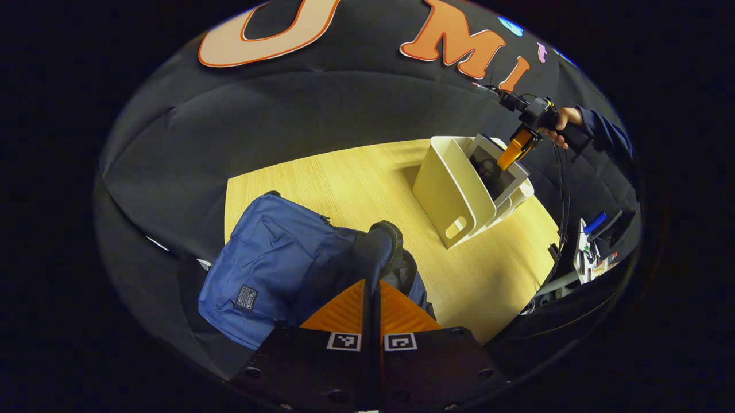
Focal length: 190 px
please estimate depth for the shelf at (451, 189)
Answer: 0.394 meters
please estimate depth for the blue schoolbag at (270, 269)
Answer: 0.288 meters
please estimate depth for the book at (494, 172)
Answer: 0.405 meters
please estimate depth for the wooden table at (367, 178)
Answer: 0.577 meters
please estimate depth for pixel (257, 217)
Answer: 0.321 meters
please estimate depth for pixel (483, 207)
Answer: 0.416 meters
